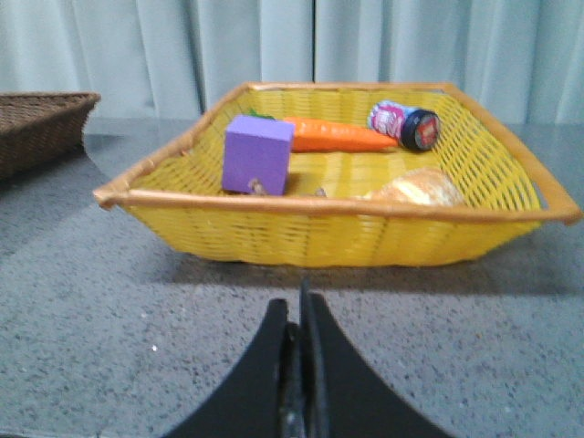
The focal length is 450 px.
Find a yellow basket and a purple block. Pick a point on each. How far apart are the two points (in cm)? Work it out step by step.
Yellow basket: pixel (205, 230), depth ≈ 28.3 cm
Purple block: pixel (258, 143), depth ≈ 40.5 cm
Gap across the image ≈ 7.6 cm
Depth gap = 40.5 - 28.3 = 12.2 cm
Distance = √(gap across the image² + depth gap²) = √(7.6² + 12.2²) = 14.4 cm
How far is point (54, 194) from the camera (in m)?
0.47
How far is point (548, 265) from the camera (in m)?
0.32
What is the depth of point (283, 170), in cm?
41.5
